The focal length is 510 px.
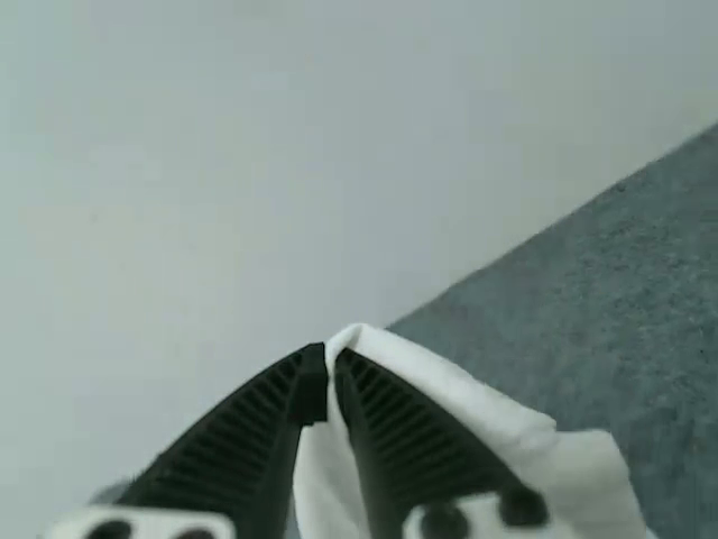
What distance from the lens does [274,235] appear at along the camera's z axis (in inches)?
16.26

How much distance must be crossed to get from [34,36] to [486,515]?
35.8cm

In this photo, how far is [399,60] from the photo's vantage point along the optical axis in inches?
13.88

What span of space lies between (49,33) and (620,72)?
395mm

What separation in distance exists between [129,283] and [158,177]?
0.094 m

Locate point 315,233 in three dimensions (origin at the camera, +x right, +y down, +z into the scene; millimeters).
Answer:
(-34, -31, 417)

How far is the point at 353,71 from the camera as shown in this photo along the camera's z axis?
351 millimetres

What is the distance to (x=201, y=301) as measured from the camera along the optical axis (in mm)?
431

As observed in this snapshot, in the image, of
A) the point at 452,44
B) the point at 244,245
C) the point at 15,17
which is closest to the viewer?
the point at 15,17

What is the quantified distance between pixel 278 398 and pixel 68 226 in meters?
0.337

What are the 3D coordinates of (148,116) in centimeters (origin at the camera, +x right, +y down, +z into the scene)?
(-14.3, -10.6, 34.9)

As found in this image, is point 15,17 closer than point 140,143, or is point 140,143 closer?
point 15,17

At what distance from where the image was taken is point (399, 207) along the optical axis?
421 millimetres

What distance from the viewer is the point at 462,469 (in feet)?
0.280

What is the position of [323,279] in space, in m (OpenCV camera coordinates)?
(-0.029, 0.007, 0.442)

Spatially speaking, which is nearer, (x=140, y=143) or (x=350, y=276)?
(x=140, y=143)

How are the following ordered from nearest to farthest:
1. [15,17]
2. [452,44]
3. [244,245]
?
[15,17]
[452,44]
[244,245]

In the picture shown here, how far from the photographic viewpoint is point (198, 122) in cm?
35.7

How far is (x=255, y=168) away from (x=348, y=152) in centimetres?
7.1

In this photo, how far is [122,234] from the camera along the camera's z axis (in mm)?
390

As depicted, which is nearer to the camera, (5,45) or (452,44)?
(5,45)

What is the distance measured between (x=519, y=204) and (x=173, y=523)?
1.384ft

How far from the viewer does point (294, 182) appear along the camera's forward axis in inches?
15.42
